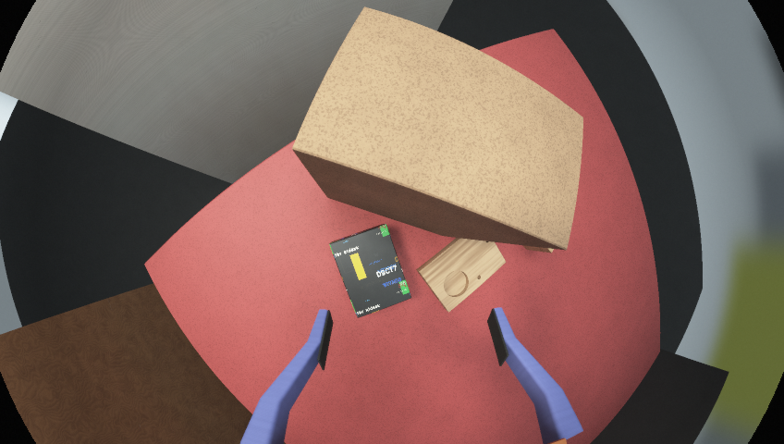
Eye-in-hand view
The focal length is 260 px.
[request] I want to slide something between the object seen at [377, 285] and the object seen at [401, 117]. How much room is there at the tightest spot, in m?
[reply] 0.009 meters.
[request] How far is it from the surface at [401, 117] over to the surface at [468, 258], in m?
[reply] 0.243 meters.
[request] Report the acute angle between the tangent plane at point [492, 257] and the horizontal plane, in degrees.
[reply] 0 deg.
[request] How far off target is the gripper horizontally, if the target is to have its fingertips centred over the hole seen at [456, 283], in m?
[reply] 0.102 meters.
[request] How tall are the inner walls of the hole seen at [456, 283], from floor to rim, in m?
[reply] 0.007 meters.
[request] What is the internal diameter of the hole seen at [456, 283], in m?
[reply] 0.034 meters.
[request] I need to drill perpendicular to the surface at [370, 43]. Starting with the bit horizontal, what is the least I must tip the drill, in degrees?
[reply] 90 deg.
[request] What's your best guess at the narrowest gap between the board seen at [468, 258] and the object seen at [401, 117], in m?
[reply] 0.014 meters.
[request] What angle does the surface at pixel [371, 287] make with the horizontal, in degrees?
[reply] 0 deg.
